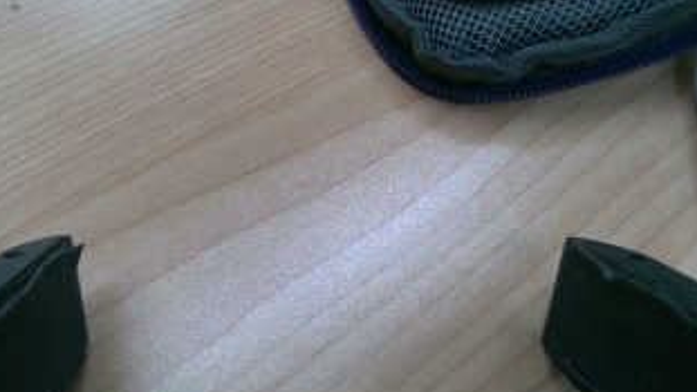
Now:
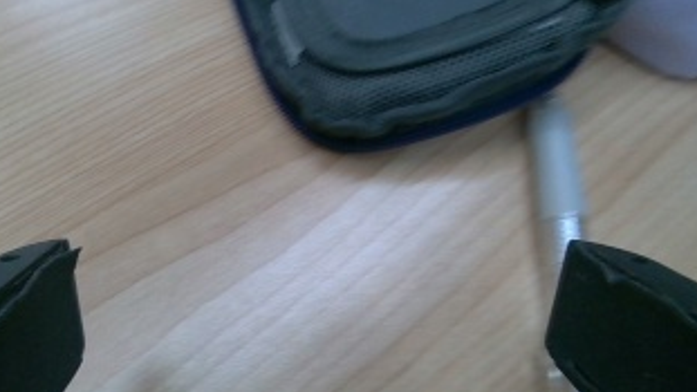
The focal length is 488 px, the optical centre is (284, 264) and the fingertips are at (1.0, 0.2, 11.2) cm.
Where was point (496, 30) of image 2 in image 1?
out of view
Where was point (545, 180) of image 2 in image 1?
out of view
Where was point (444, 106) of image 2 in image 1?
[605, 42]
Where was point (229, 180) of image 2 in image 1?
[319, 130]
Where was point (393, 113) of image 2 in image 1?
[537, 49]
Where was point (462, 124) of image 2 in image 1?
[615, 70]
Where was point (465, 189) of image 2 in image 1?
[614, 152]
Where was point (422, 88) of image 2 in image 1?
[577, 18]
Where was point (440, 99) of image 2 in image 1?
[599, 33]
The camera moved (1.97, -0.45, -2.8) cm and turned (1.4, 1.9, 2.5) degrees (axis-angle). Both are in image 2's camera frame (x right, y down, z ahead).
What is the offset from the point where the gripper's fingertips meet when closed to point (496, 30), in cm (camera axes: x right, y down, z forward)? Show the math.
In image 1: out of view, so can't triangulate
Depth by eye ≈ 14.0 cm
Right of the camera = (x - centre x) × depth / focal length = (496 - 284) × 14.0 / 488 = 6.1 cm
Down from the camera = (y - centre y) × depth / focal length = (30 - 264) × 14.0 / 488 = -6.7 cm
Offset = (right, down, depth) - fingertips = (6.1, -6.7, 14.0) - (1.0, 0.2, 11.2) = (5.1, -6.9, 2.8) cm
Would the fingertips close on that exact spot? no
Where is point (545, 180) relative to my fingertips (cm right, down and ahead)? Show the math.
In image 1: out of view, so can't triangulate
Depth by eye ≈ 14.2 cm
Right of the camera = (x - centre x) × depth / focal length = (545 - 284) × 14.2 / 488 = 7.6 cm
Down from the camera = (y - centre y) × depth / focal length = (180 - 264) × 14.2 / 488 = -2.4 cm
Offset = (right, down, depth) - fingertips = (7.6, -2.4, 14.2) - (1.0, 0.2, 11.2) = (6.6, -2.6, 3.0) cm
Would the fingertips close on that exact spot? no
